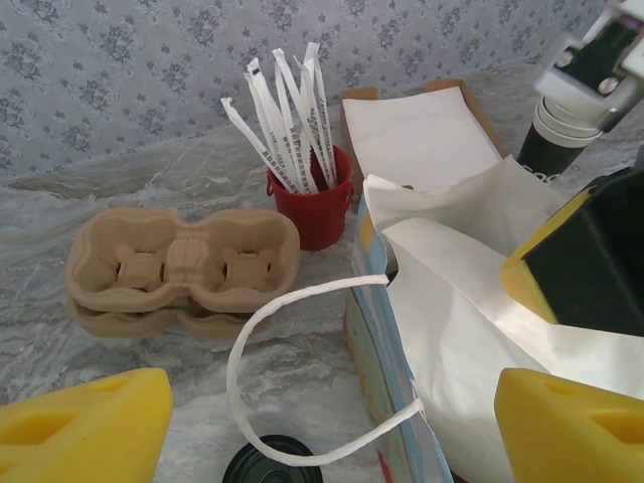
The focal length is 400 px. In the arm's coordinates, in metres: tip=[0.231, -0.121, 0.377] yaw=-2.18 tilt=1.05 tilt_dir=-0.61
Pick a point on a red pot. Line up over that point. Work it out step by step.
Red pot: at (313, 206)
Going straight down, the gripper lands: below the picture
Gap right in the picture ≈ -0.021 m
Gap up in the picture ≈ 0.273 m
Picture right, in the arm's axes = (cos(yaw), sin(yaw)) = (cos(-2.18), sin(-2.18)) = (-0.572, -0.820)
Picture up, in the arm's axes = (-sin(yaw), cos(yaw)) = (0.820, -0.572)
Move = gap right * picture right + gap up * picture up = -0.021 * (-0.572, -0.820) + 0.273 * (0.820, -0.572) = (0.236, -0.139) m
Goal = tip + move = (0.231, -0.121) + (0.236, -0.139) = (0.467, -0.260) m
Distance to move = sqrt(0.236^2 + (-0.139)^2) = 0.274 m
Already lined up (within 0.02 m)? 0.274 >= 0.02, so no
